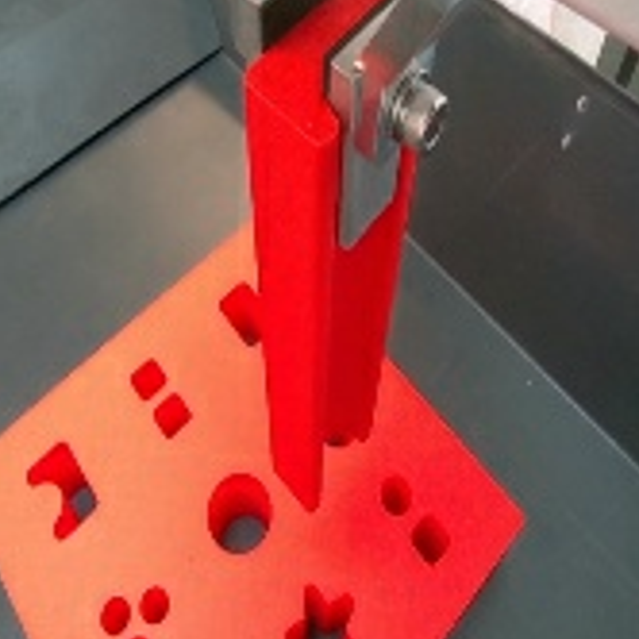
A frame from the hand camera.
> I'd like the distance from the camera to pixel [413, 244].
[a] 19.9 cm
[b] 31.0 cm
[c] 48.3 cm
[c]
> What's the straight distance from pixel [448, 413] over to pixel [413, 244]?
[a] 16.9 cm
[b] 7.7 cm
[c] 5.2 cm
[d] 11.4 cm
[d]
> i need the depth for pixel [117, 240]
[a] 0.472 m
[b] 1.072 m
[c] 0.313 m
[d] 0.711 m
[a]
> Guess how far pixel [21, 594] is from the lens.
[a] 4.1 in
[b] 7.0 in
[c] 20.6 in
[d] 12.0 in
[d]
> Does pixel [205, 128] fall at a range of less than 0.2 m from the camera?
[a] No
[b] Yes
[a]
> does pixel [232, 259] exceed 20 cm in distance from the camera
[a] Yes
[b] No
[a]
